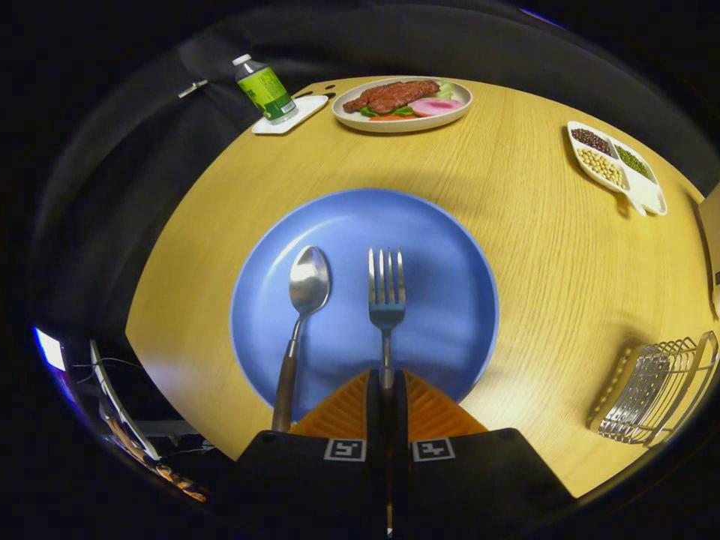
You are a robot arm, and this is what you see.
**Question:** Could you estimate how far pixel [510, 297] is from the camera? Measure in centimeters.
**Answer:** 16.0 centimeters

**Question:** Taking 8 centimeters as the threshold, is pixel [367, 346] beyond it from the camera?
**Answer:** Yes

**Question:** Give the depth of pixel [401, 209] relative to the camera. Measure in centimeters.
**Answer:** 19.7 centimeters

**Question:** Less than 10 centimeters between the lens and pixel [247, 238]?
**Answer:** No

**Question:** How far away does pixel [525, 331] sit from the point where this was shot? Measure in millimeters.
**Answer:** 147 millimeters

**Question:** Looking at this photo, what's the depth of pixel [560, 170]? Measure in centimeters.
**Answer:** 18.5 centimeters

